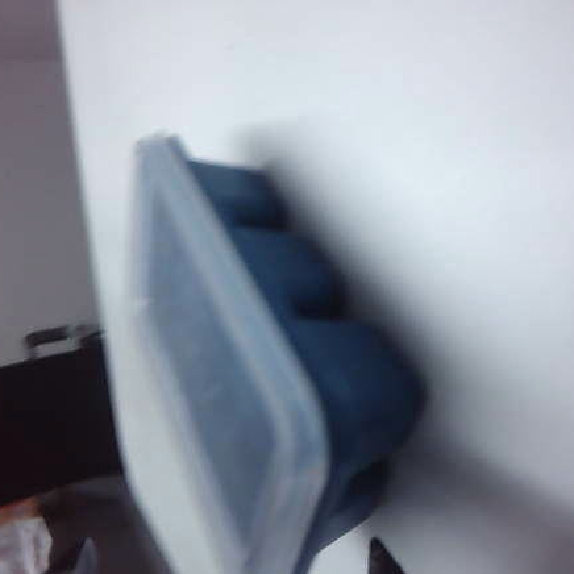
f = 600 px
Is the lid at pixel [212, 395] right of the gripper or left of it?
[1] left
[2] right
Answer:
1
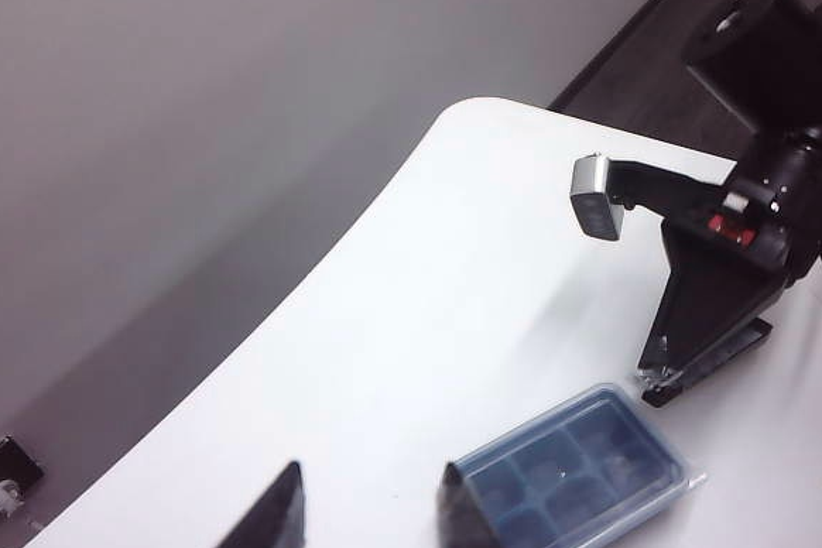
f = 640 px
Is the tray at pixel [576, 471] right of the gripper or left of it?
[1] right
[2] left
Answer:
1
